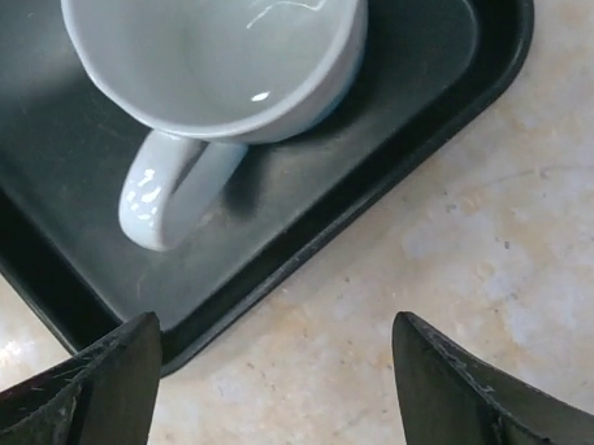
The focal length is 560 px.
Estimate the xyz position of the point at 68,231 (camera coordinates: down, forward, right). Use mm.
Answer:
(4, 266, -109)

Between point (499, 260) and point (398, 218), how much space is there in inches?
1.82

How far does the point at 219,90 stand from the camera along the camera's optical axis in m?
0.249

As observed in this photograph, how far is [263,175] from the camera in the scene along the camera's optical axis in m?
0.249

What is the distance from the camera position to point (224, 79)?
0.248 metres

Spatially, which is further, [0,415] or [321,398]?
[321,398]

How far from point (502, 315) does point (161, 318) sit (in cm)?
15.4

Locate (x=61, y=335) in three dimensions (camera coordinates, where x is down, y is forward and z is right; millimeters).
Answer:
(50, 245, -104)

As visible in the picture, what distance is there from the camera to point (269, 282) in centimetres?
22.8

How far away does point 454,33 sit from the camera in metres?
0.232

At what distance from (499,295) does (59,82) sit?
219 mm

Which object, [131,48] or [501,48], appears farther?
[501,48]

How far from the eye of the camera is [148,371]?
13.0 centimetres

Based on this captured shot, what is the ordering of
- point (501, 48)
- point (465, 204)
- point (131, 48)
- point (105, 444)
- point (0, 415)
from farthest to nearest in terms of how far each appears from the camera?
point (465, 204)
point (501, 48)
point (131, 48)
point (105, 444)
point (0, 415)

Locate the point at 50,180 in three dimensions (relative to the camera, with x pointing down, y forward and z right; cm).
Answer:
(-2.0, 26.4, -11.7)

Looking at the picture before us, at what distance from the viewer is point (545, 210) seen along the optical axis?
9.22 inches

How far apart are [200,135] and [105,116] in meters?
0.116

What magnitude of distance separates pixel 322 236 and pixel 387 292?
0.045 metres

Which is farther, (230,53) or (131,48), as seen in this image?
(230,53)

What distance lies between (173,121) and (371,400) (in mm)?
156

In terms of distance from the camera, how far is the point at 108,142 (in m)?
0.259

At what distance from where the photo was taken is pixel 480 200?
0.238m

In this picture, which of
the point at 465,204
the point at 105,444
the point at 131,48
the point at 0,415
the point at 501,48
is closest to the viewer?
the point at 0,415
